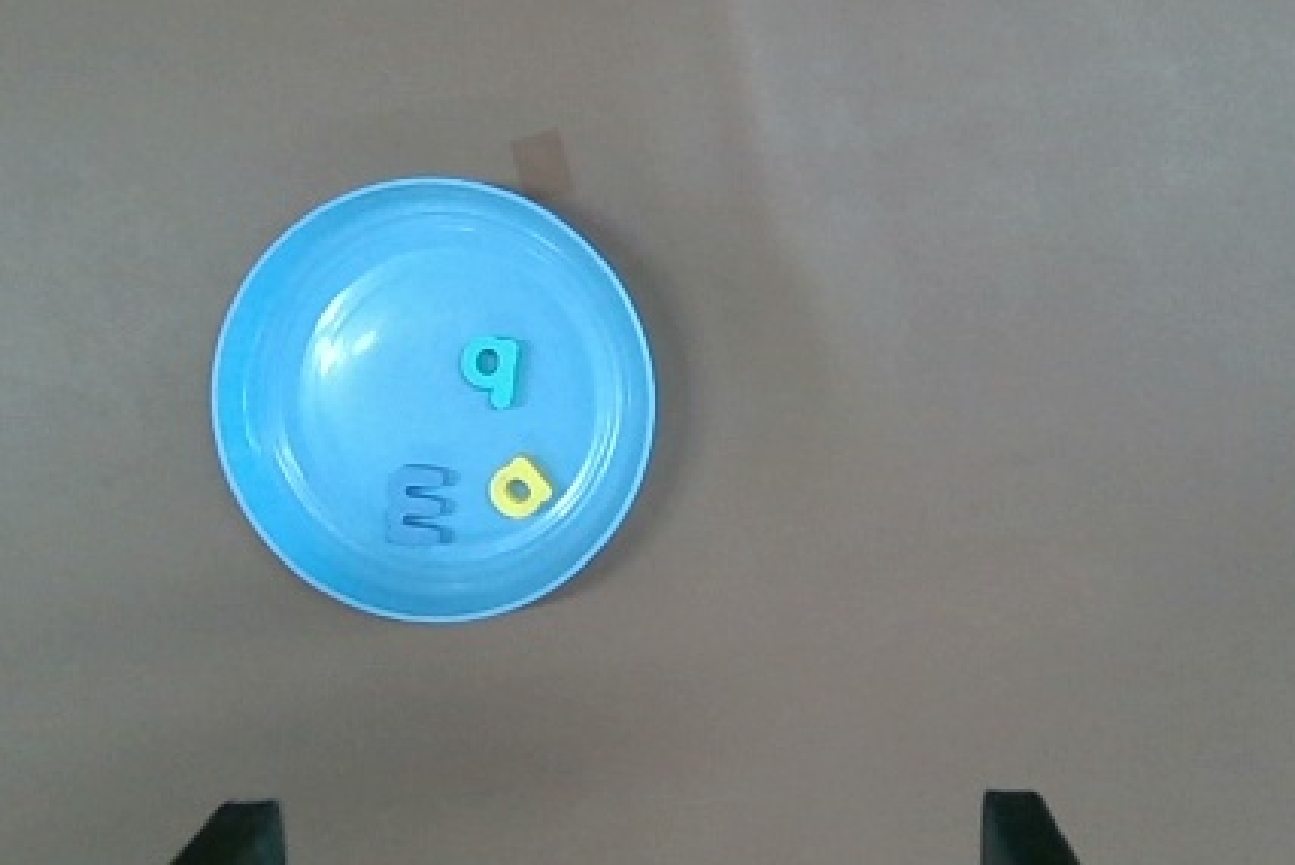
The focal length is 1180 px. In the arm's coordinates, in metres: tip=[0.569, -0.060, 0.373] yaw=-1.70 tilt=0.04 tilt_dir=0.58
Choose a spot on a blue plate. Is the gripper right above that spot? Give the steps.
Blue plate: at (316, 396)
Going straight down, the gripper lands at: (714, 461)
Error right in the picture ≈ -0.183 m
Error up in the picture ≈ 0.034 m
Picture right, in the arm's axes = (cos(yaw), sin(yaw)) = (cos(-1.70), sin(-1.70)) = (-0.129, -0.992)
Picture up, in the arm's axes = (-sin(yaw), cos(yaw)) = (0.992, -0.129)
Move = error right * picture right + error up * picture up = -0.183 * (-0.129, -0.992) + 0.034 * (0.992, -0.129) = (0.057, 0.177) m
Target = tip + move = (0.569, -0.060) + (0.057, 0.177) = (0.626, 0.117) m
Distance to move = sqrt(0.057^2 + 0.177^2) = 0.186 m
Lined up (within 0.02 m)? 0.186 >= 0.02, so no
